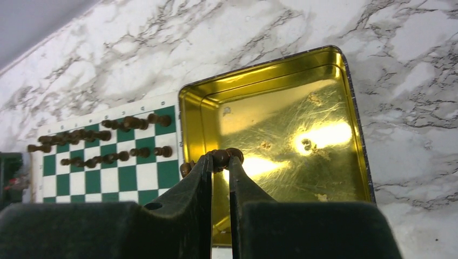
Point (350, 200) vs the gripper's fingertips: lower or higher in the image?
lower

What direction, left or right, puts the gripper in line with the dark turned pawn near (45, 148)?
left

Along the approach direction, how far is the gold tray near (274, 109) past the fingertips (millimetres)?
110

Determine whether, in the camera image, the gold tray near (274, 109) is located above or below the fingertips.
above

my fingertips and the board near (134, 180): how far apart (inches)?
9.4

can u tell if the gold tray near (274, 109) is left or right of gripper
right

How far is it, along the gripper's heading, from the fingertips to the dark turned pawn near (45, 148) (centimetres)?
16.3

